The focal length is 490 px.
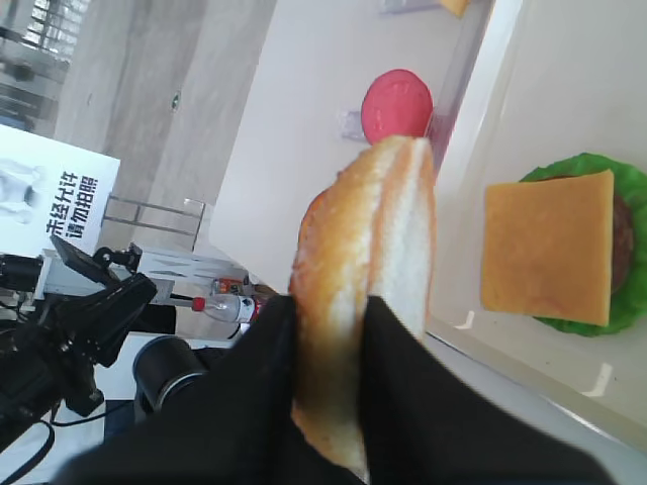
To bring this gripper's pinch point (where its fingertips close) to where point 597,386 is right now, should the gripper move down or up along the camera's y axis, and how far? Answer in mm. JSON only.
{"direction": "down", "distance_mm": 79}

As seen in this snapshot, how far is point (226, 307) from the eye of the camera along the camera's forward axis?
117.8 centimetres

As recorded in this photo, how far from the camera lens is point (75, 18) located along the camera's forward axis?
4813 millimetres

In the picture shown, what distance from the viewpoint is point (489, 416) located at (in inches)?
2.70

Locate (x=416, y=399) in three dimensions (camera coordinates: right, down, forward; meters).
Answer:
(0.013, 0.026, 0.074)

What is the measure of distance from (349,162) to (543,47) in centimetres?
23.9

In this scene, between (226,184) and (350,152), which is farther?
(226,184)

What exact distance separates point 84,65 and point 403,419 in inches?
217.27

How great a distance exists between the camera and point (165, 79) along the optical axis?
13.474 feet

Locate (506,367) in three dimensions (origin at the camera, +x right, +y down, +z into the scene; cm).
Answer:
(13.4, 10.4, 36.9)

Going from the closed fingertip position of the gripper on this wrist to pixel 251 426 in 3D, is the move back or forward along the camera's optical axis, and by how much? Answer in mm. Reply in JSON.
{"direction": "back", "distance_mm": 57}

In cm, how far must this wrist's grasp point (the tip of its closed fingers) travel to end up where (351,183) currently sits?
3.7

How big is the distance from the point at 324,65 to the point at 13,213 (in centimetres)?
251.3

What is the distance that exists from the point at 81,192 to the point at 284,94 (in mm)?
2371

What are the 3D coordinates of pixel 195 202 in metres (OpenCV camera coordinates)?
(-0.850, -0.158, 3.205)

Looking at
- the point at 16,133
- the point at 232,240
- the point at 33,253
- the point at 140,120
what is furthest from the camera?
the point at 140,120

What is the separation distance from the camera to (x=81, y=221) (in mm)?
2745

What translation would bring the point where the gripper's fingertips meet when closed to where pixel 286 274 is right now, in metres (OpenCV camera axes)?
(-0.051, 0.036, 0.510)

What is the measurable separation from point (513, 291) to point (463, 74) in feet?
0.720

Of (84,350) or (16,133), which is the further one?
(16,133)

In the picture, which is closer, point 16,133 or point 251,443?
point 251,443

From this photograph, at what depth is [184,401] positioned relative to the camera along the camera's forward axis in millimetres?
73

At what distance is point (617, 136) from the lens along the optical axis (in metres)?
0.348

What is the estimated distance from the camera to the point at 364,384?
0.103 metres

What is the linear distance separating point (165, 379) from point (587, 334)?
359 mm

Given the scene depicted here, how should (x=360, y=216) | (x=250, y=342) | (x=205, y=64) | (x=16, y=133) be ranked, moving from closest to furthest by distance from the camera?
1. (x=250, y=342)
2. (x=360, y=216)
3. (x=16, y=133)
4. (x=205, y=64)

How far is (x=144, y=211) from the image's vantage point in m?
3.538
